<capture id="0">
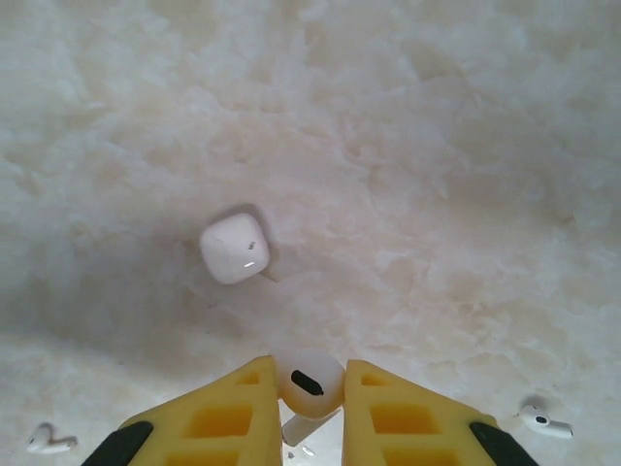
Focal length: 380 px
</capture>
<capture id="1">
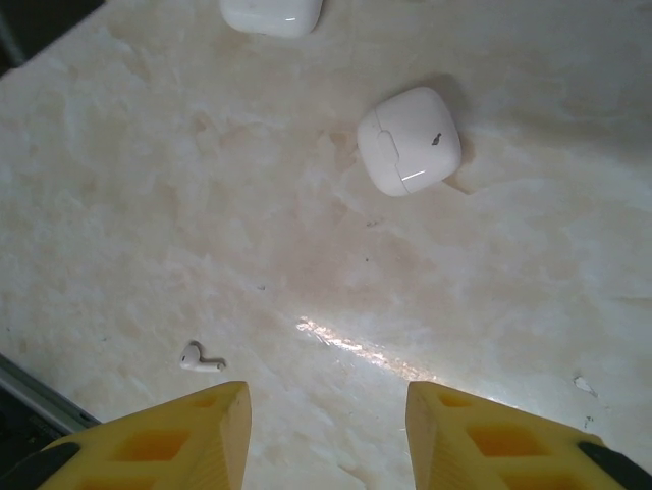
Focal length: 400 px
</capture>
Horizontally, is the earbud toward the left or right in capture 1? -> left
